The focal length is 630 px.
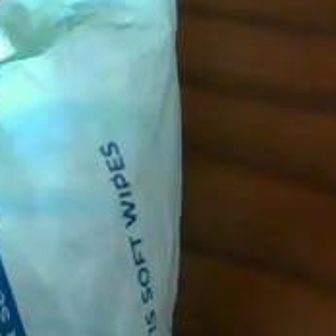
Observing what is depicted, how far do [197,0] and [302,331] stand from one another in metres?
0.050

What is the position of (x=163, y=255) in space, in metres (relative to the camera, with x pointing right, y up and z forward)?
(-0.001, -0.011, 0.082)

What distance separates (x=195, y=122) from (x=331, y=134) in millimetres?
19

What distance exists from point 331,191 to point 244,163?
0.012 m

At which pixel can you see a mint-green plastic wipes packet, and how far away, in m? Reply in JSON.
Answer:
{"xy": [23, 213], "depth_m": 0.071}

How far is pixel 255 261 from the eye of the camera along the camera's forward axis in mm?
96

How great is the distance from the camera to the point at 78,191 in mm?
74

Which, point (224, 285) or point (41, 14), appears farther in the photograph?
point (224, 285)

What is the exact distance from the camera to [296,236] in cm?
9.4

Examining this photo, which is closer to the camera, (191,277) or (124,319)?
(124,319)

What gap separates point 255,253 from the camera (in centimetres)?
9.6

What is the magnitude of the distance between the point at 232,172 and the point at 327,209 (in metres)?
0.014

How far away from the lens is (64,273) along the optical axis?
73 millimetres

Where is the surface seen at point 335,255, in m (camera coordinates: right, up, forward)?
(0.023, -0.012, 0.093)

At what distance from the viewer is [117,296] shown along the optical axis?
0.250 feet

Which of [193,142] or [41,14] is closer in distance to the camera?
[41,14]

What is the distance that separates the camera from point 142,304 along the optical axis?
0.078 m

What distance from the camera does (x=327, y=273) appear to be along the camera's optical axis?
94mm
